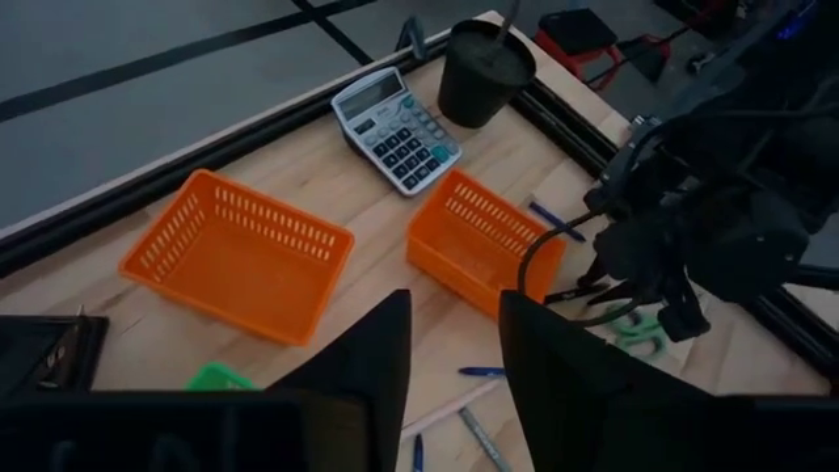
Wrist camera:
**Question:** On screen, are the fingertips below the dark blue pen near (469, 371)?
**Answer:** No.

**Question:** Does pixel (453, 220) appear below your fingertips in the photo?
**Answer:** No.

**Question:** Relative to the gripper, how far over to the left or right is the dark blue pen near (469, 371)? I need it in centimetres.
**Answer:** Right by 3.6 cm.

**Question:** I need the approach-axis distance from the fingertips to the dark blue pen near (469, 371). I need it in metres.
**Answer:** 0.252 m.

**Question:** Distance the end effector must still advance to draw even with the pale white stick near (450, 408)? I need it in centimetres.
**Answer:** 22.2 cm.

